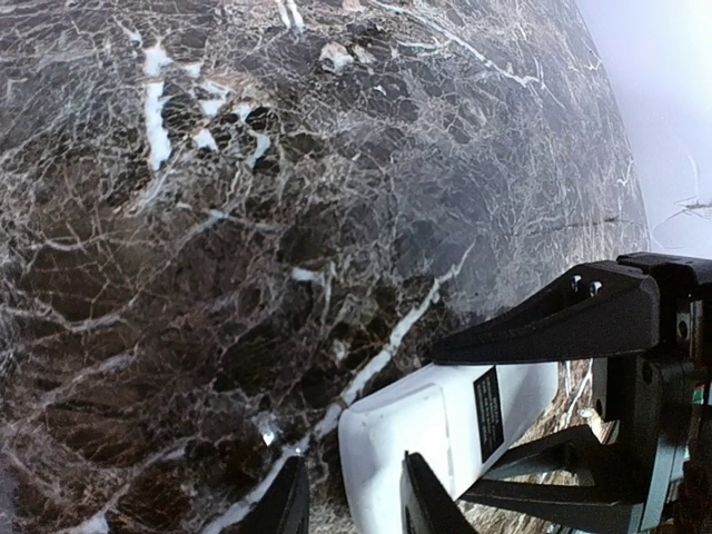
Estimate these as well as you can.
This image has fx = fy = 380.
the spot at (384, 149) depth value: 13.7 cm
direct distance the spot at (599, 397)–the spot at (384, 149): 14.4 cm
depth reading for the spot at (675, 297): 9.4 cm
the spot at (328, 92) distance from lens: 12.4 cm
the spot at (515, 59) depth: 22.7 cm
